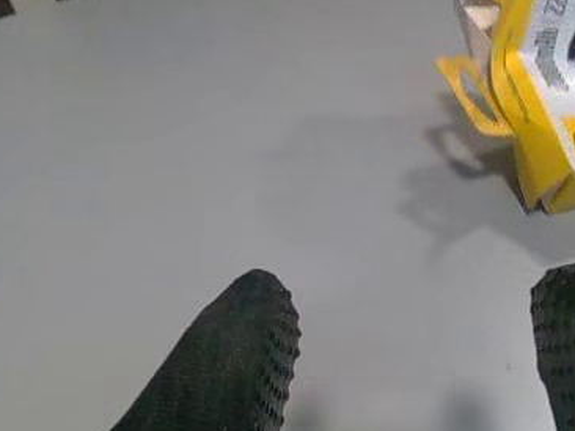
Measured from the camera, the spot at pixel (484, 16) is 259 millimeters away.
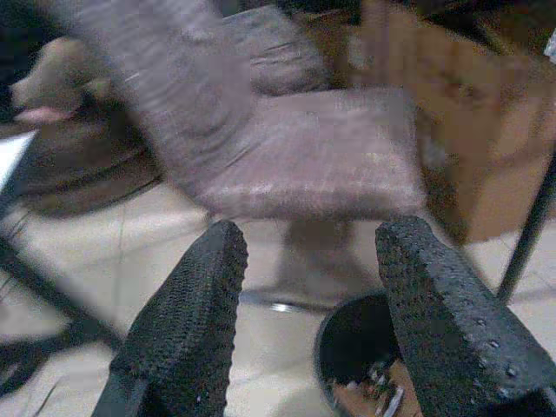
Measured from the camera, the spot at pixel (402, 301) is 84 millimeters away.
